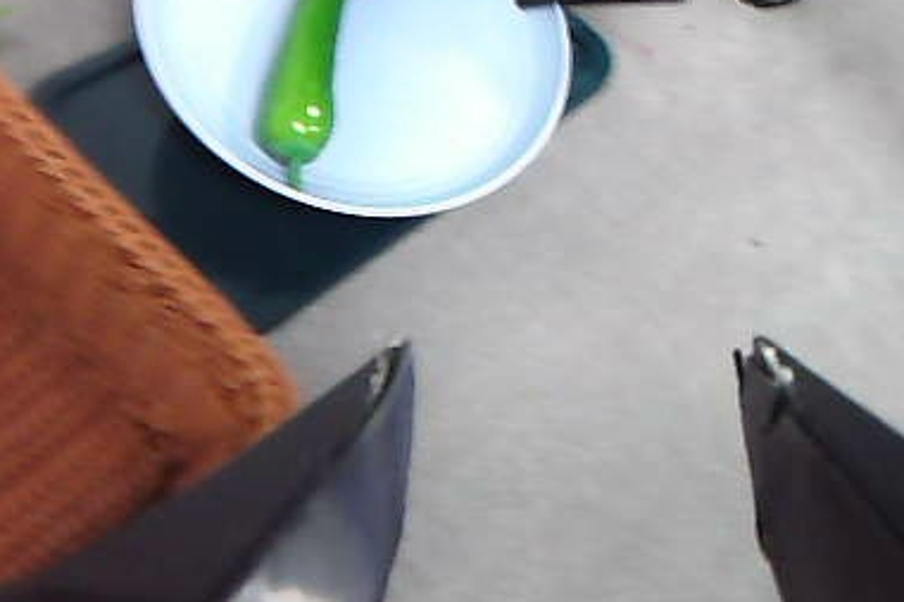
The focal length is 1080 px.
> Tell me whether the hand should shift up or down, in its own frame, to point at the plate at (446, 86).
down
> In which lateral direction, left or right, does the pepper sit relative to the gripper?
left
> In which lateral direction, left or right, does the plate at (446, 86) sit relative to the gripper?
left
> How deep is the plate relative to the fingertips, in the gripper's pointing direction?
43 centimeters
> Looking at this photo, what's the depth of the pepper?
53 centimeters
